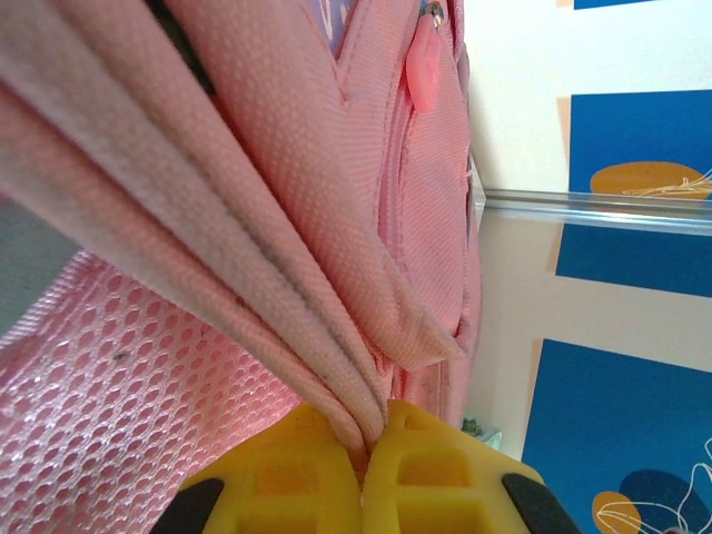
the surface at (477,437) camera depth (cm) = 55.0
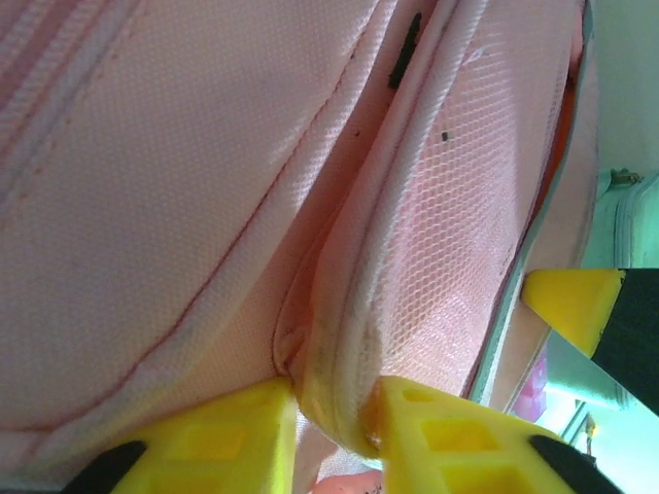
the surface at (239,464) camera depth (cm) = 5.8
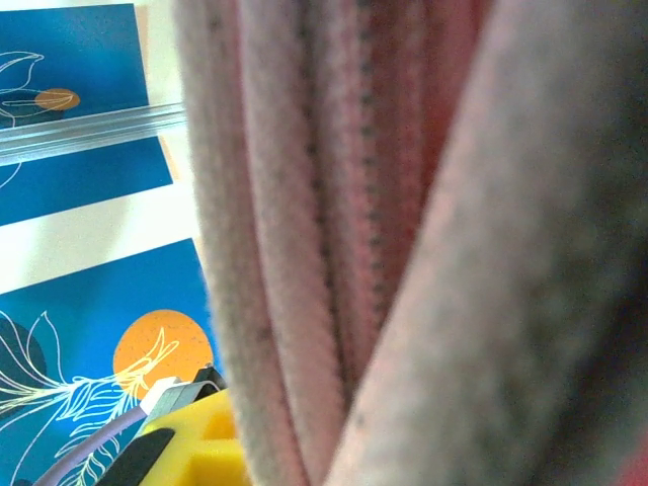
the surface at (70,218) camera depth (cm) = 67.9
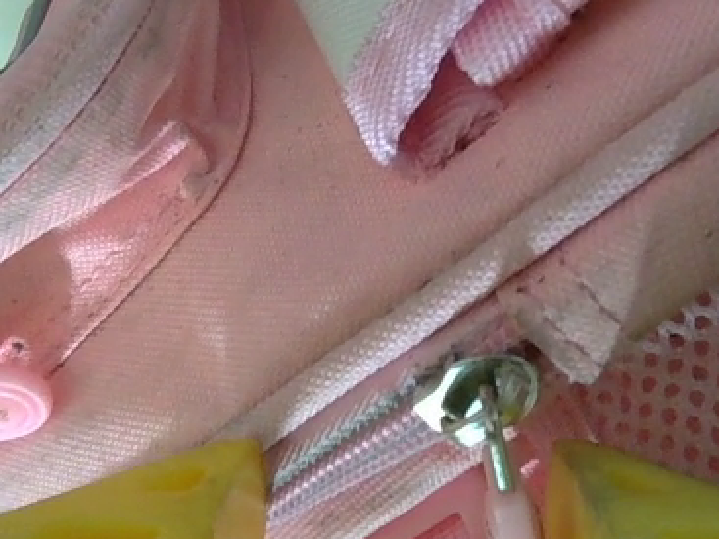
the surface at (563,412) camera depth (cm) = 9.0
